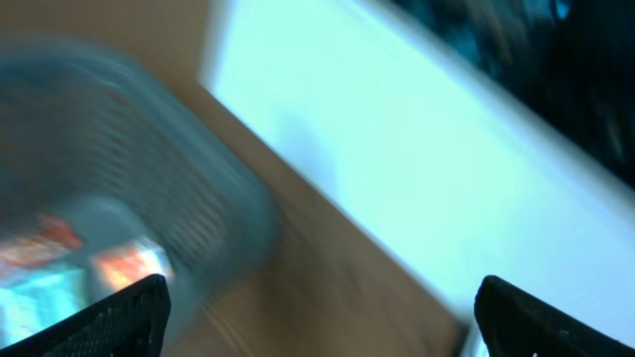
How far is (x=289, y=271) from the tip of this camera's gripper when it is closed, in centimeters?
51.6

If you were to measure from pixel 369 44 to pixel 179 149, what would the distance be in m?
0.333

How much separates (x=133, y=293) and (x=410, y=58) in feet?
1.631

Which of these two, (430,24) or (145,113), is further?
(430,24)

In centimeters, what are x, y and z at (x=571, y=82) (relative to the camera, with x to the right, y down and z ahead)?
(34.7, -13.2, 43.8)

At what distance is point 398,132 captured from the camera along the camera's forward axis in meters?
0.558

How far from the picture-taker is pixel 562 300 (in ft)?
1.782

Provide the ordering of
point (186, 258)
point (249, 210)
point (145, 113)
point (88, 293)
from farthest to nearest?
point (186, 258)
point (88, 293)
point (145, 113)
point (249, 210)

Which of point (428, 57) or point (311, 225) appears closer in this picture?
point (428, 57)

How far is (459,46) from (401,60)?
9.1cm

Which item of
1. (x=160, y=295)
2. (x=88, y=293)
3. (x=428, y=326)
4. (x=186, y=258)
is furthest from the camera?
(x=428, y=326)

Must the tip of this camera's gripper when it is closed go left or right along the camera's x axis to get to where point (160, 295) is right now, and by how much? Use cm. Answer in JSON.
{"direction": "left", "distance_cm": 4.5}

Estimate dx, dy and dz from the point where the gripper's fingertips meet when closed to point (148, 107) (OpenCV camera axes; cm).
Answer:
(-19.4, -11.5, 26.9)

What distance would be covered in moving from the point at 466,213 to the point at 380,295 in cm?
23.0

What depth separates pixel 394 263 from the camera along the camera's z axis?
2.283 ft

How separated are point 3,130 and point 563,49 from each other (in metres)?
0.674

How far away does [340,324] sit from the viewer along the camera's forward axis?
570 mm

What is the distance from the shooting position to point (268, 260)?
0.587 metres

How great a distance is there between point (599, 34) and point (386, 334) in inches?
21.91

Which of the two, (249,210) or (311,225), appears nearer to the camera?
(249,210)

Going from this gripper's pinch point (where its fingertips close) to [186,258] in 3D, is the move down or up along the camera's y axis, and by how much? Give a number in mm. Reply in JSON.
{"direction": "down", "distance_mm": 86}

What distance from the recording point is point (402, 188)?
609 mm

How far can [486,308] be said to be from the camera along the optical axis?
90 millimetres

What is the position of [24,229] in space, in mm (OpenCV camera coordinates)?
(-398, 68, 429)

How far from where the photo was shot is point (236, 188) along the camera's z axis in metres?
0.343

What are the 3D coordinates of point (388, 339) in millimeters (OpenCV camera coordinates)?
(127, 296, 589)

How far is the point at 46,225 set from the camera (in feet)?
1.456
